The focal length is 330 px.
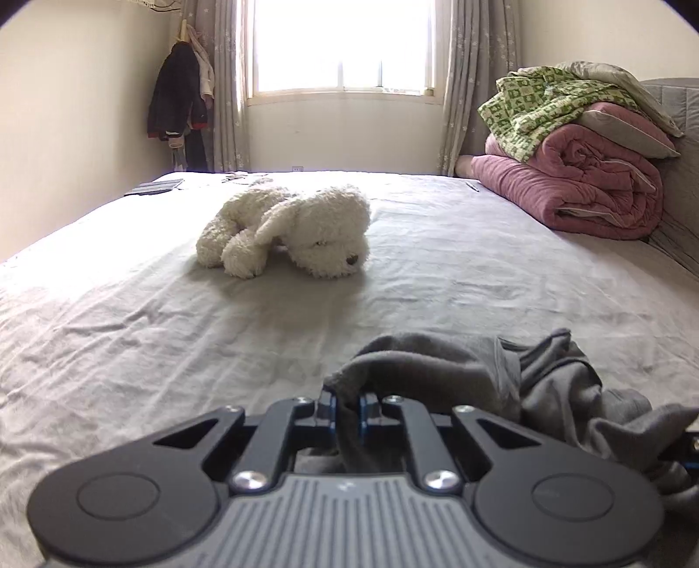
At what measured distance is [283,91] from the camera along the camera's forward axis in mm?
1999

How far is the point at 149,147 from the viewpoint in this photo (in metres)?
1.82

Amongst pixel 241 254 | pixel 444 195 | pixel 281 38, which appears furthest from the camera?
pixel 281 38

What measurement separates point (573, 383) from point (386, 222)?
547 mm

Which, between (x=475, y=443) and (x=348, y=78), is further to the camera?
(x=348, y=78)

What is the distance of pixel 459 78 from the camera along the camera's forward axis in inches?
66.68

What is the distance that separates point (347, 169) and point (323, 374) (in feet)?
7.33

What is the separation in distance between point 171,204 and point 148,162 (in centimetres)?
149.1

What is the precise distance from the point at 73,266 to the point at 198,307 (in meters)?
0.41

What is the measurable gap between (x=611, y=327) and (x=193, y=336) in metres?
0.52

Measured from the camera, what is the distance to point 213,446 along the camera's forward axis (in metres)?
0.07

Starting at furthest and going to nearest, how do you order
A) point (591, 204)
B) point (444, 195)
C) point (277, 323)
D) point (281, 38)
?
1. point (281, 38)
2. point (444, 195)
3. point (591, 204)
4. point (277, 323)

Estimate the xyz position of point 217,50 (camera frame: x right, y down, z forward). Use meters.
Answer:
(-0.917, -1.842, 1.663)

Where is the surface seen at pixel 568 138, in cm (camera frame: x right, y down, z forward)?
(59.0, -44.9, 63.0)

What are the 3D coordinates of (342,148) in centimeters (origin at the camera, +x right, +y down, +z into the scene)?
(-2.2, -114.9, 216.4)

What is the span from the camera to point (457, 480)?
0.197 ft

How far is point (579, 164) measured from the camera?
660 mm

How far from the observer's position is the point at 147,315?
0.34 meters

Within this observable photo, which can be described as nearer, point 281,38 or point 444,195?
point 444,195

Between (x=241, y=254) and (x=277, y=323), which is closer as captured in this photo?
(x=277, y=323)

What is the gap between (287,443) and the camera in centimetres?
7.8

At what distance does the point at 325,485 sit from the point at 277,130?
251.2 cm

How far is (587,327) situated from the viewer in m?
0.33
